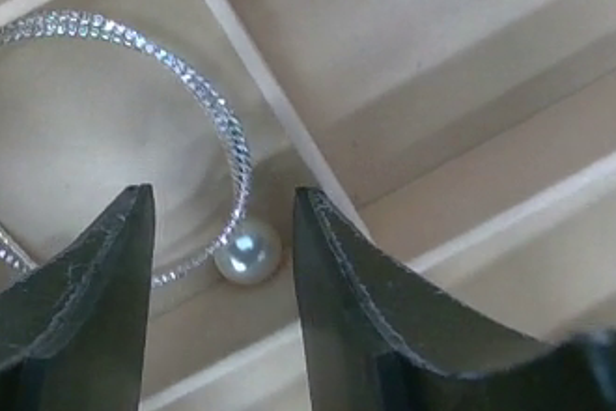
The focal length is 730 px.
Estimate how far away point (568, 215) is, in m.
0.177
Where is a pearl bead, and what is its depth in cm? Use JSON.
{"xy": [249, 258], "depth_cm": 16.3}
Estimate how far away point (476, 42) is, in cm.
16.5
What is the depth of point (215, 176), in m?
0.167
